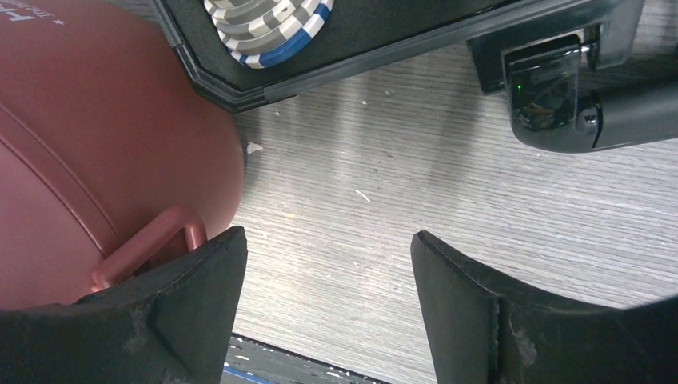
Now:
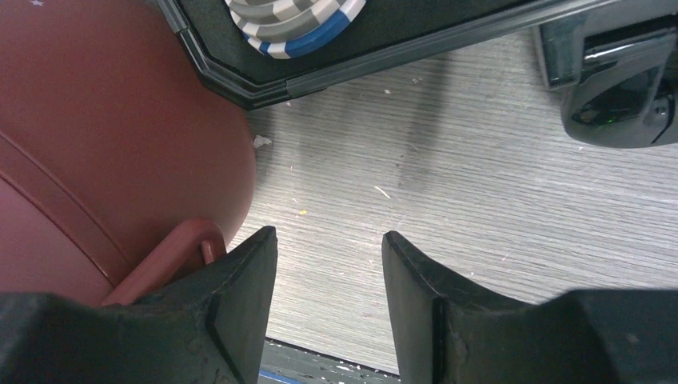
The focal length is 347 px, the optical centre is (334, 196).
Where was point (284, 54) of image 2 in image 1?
[258, 65]
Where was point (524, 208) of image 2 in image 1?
[493, 211]
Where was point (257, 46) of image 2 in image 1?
[238, 58]
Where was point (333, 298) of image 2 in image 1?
[321, 301]
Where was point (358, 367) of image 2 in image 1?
[348, 373]
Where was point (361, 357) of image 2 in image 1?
[350, 362]
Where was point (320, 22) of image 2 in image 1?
[286, 38]
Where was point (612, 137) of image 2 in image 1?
[555, 142]
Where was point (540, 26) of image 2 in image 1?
[467, 43]
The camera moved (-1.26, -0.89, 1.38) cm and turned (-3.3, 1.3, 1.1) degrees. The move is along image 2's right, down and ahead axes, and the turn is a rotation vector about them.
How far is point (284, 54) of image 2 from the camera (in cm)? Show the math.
Match in image 1: (258, 65)
Lens distortion: small
Corrected for the turn = (258, 65) rotated by (3.3, -1.3, -1.1) degrees = (245, 42)
Parallax in x = 245 - 284 = -39 px
Pixels from centre = 245 - 334 = -89 px
Depth = (focal length * move right - pixels from centre * move ahead) / parallax = (347 * (-1.26) - (-89) * 1.38) / (-39) = (-437.22 - (-122.82)) / (-39) = -314.4 / (-39) = 8.1 cm
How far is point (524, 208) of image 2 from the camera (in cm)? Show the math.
Match in image 1: (493, 211)
Lens distortion: small
Corrected for the turn = (493, 211) rotated by (3.3, -1.3, -1.1) degrees = (484, 188)
Parallax in x = 484 - 524 = -40 px
Pixels from centre = 484 - 334 = 150 px
Depth = (focal length * move right - pixels from centre * move ahead) / parallax = (347 * (-1.26) - 150 * 1.38) / (-40) = (-437.22 - 207) / (-40) = -644.22 / (-40) = 16.1 cm
